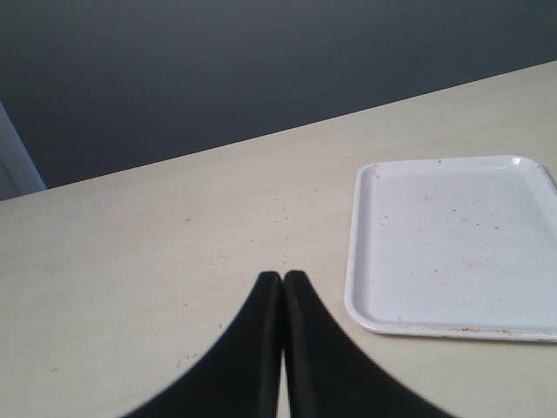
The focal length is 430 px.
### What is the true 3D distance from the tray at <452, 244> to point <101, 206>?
Somewhere around 44.6 centimetres.

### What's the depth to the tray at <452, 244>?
It's roughly 40.7 centimetres from the lens.

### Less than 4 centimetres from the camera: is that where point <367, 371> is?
No

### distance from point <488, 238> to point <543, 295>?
Somewhere around 7.8 centimetres.

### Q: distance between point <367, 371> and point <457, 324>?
My estimate is 29.2 centimetres.

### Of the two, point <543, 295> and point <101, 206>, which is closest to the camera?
Point <543, 295> is nearer.

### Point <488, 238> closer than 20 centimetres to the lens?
No

